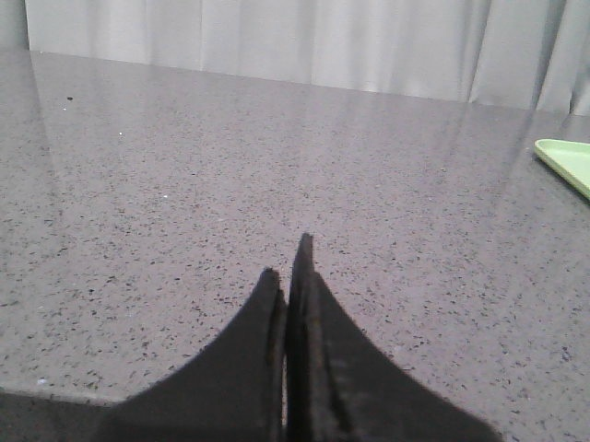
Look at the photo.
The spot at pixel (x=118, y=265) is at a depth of 254 mm.
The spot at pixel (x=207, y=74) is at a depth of 747 mm.
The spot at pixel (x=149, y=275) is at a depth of 249 mm.
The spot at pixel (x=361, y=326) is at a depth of 227 mm.
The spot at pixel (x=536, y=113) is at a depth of 720 mm.
